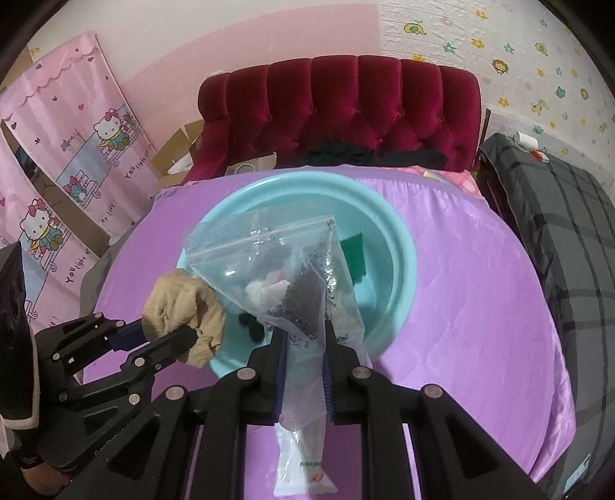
The z-distance from the camera to point (x=495, y=337) is 22.6 cm.
Taking depth into account, point (x=275, y=375) and the light blue basin seen at (x=399, y=265) are 18.8 cm apart.
Out of point (x=210, y=120) and the light blue basin seen at (x=399, y=265), closest to the camera is the light blue basin seen at (x=399, y=265).
The image puts point (x=275, y=375) at a depth of 8.0 cm.
